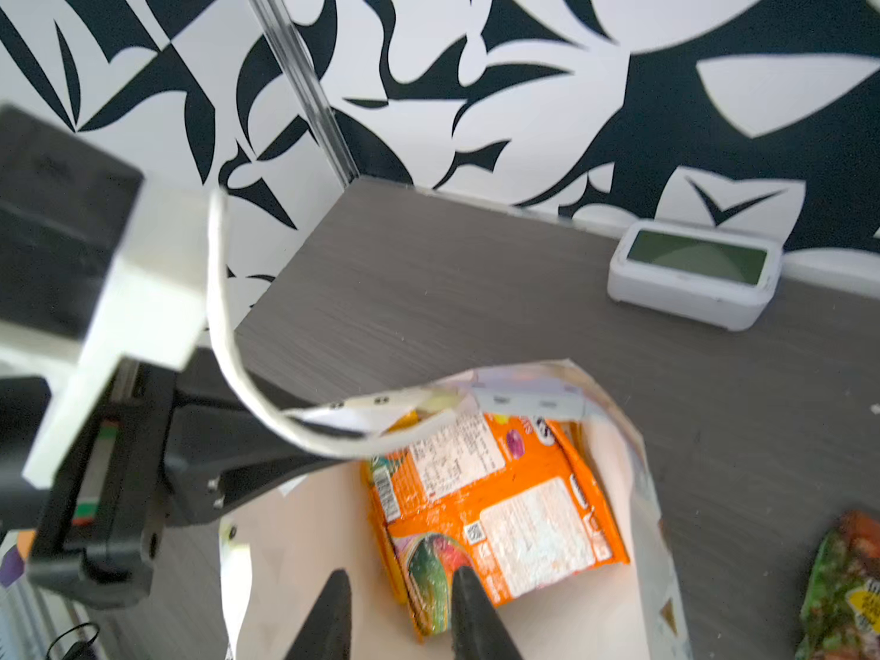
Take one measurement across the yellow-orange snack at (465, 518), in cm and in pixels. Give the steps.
Physical size ≈ 15.8 cm
Edges: (380, 551), (592, 471)
Apparent size = √((592 - 380)² + (551 - 471)²) = 227 px
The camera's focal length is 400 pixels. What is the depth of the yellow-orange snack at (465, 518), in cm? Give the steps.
Depth = focal length · physical size / apparent size = 400 · 15.8 / 227 = 27.8 cm
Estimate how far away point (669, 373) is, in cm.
39.2
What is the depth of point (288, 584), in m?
0.216
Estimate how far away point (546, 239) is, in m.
0.519
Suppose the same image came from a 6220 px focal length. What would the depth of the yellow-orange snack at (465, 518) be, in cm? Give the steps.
Depth = focal length · physical size / apparent size = 6220 · 15.8 / 227 = 432.9 cm
